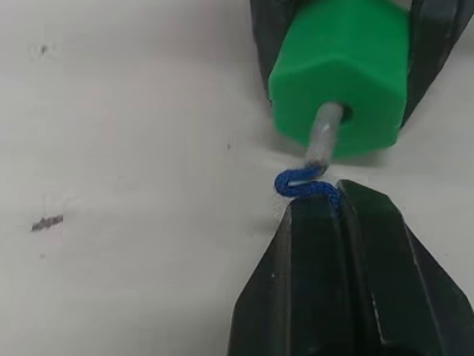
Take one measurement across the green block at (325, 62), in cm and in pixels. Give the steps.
Real size ≈ 2.8 cm
Edges: (281, 48), (406, 88)
Apparent size = √((406 - 281)² + (88 - 48)²) = 131 px
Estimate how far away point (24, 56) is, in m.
0.136
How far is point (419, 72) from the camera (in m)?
0.106
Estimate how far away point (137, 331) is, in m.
0.094
